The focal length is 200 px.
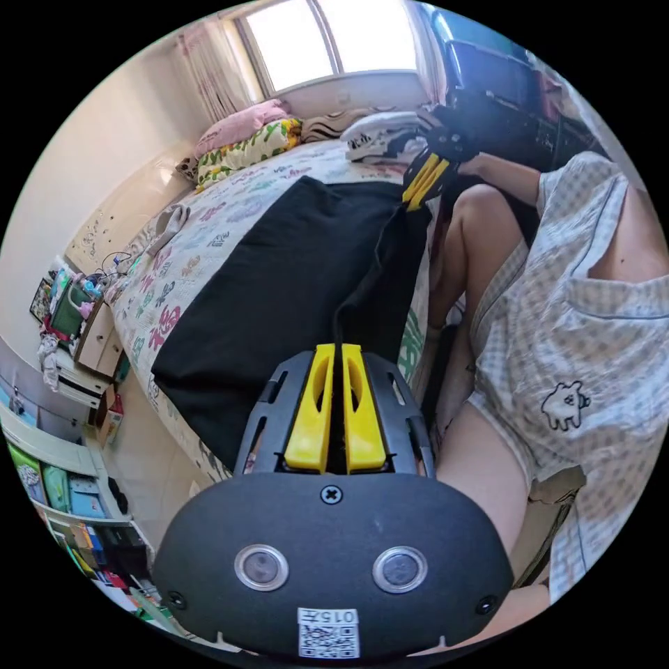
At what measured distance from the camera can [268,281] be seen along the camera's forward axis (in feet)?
1.056

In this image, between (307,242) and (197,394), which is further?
(307,242)

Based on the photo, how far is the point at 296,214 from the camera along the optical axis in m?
0.420

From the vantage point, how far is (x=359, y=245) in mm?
317

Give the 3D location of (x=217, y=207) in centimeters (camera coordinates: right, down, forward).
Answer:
(-54.4, -61.3, 67.3)

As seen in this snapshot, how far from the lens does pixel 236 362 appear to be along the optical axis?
248 mm

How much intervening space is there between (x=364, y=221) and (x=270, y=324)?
0.913 ft

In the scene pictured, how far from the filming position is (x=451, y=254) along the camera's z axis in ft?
1.655

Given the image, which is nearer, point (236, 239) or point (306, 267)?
point (306, 267)

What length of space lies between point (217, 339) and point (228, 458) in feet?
0.594

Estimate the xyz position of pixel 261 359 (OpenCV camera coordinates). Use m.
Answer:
(-0.099, 0.024, 0.247)

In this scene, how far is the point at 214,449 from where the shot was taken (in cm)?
19.6

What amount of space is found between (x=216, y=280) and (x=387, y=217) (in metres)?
0.381

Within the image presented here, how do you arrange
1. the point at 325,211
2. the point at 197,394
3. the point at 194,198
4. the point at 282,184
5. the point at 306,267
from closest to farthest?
1. the point at 197,394
2. the point at 306,267
3. the point at 325,211
4. the point at 282,184
5. the point at 194,198

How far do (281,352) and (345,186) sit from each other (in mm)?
505

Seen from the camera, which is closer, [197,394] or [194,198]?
[197,394]

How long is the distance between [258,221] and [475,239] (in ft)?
1.935

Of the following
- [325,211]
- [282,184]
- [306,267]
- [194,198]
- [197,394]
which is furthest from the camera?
[194,198]

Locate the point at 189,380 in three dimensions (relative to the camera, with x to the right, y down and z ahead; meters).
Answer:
(-0.227, 0.061, 0.250)

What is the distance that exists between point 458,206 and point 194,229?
984mm

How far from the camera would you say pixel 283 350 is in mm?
249

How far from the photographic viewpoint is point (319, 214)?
399mm

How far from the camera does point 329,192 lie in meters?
0.448
